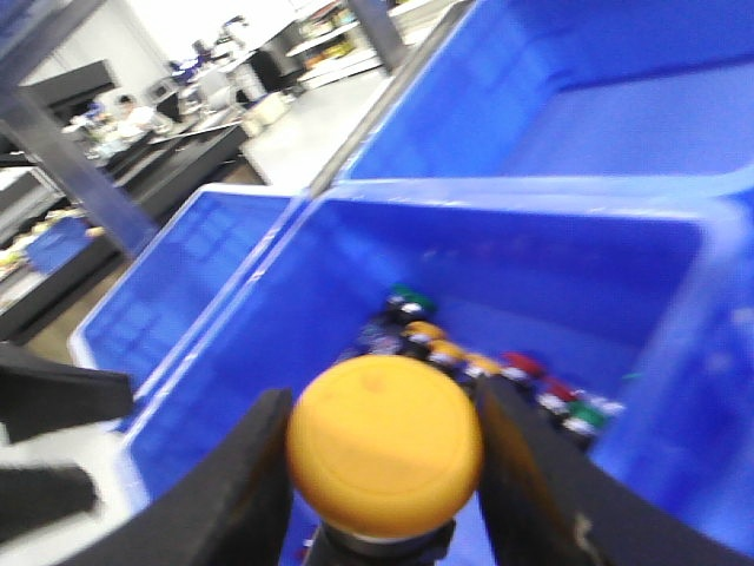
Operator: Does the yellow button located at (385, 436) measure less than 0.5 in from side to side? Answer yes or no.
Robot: No
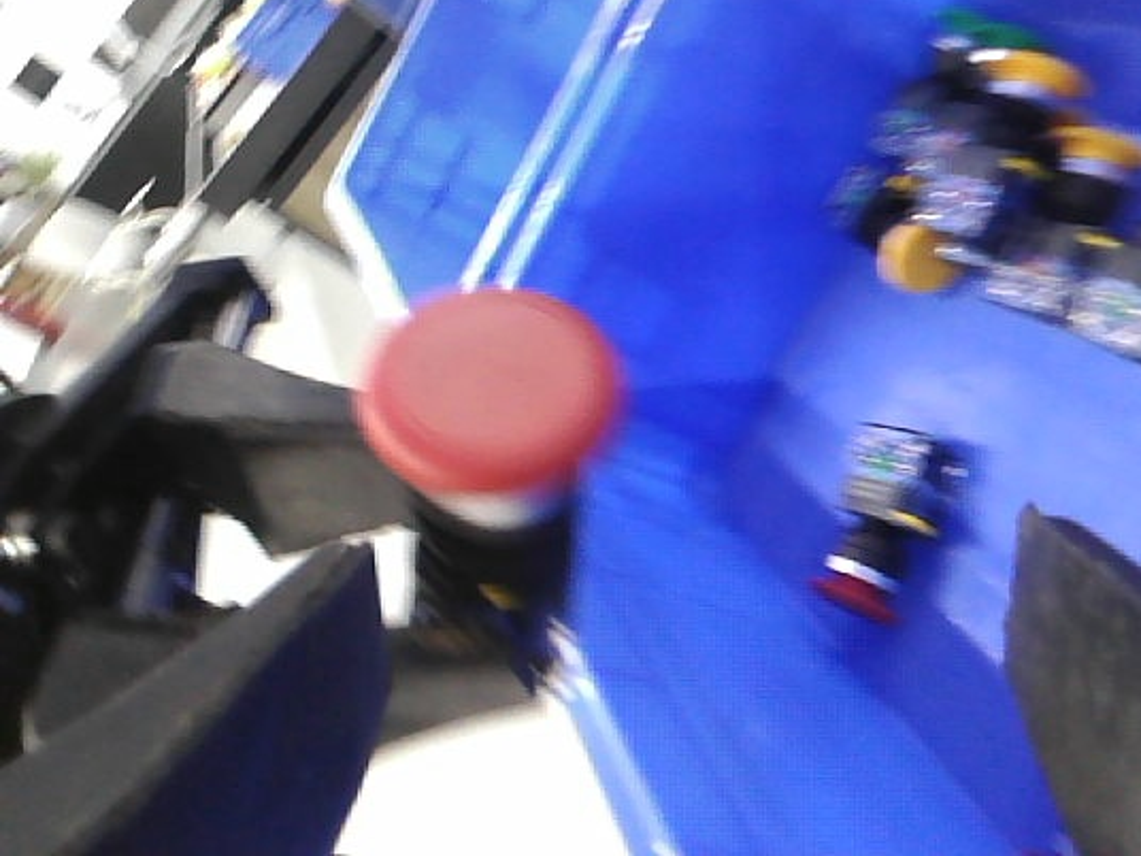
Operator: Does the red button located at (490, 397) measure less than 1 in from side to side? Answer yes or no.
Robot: No
